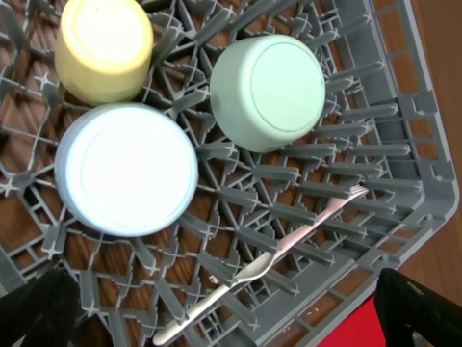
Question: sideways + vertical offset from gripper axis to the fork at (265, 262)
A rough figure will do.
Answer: Aligning the claw with the fork at (265, 262) in the tool frame takes 4cm to the right and 18cm down.

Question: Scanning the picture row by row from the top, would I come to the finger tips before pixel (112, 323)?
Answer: Yes.

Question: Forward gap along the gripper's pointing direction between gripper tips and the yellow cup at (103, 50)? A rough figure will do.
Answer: Only counting the approach direction, the yellow cup at (103, 50) is forward of the fingertip plane by 16cm.

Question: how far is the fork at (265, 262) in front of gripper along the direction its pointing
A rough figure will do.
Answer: Along where the gripper points, the separation between its tips and the fork at (265, 262) is 21cm.

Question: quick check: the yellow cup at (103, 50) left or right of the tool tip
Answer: To center on the yellow cup at (103, 50), the arm must translate left.

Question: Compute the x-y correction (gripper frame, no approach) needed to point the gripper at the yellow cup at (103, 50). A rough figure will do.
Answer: To line the gripper up with the yellow cup at (103, 50) in its own frame, it should move 9cm to the left and 5cm up.

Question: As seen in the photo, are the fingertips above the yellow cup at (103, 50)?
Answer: No.

